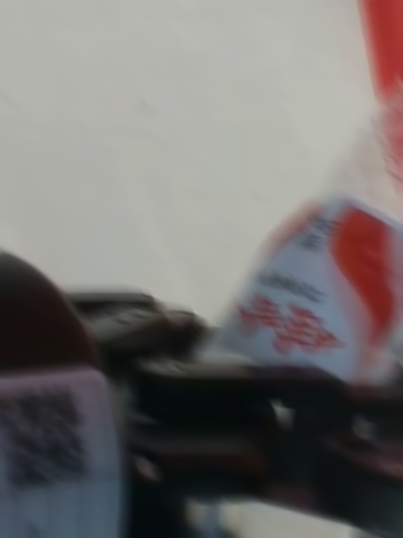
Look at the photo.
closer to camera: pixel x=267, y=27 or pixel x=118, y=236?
pixel x=267, y=27
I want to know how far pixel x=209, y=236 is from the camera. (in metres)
0.613
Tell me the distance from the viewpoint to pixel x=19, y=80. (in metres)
0.633
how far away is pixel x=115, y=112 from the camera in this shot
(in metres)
0.593
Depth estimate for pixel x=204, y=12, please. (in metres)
0.499
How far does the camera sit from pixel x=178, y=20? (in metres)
0.514
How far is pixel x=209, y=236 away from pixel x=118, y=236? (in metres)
0.090
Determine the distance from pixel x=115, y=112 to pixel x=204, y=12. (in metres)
0.116
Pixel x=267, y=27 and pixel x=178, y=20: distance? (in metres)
0.059
